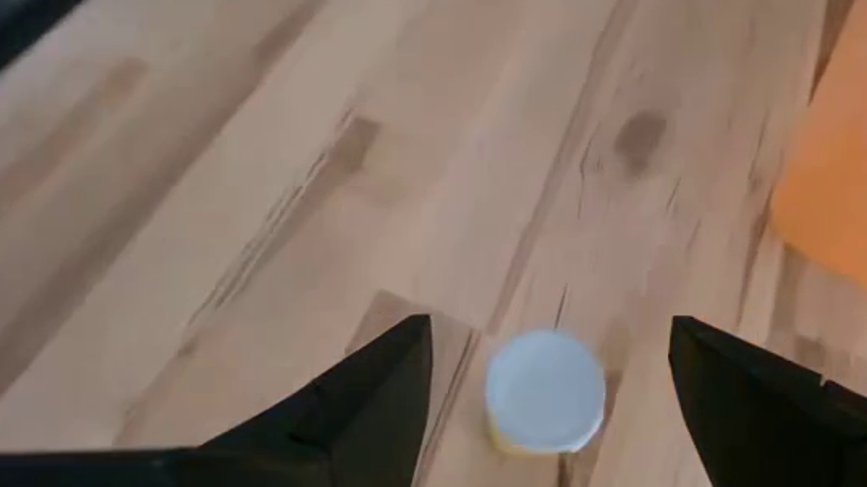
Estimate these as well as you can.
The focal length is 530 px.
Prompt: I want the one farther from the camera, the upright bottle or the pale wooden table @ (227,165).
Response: The pale wooden table sits farther back.

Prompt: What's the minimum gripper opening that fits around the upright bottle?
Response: Close to 0.027 m.

